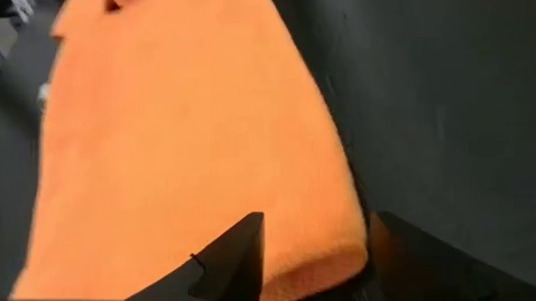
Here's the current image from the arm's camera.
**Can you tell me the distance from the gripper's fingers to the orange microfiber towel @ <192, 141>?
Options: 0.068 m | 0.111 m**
0.111 m

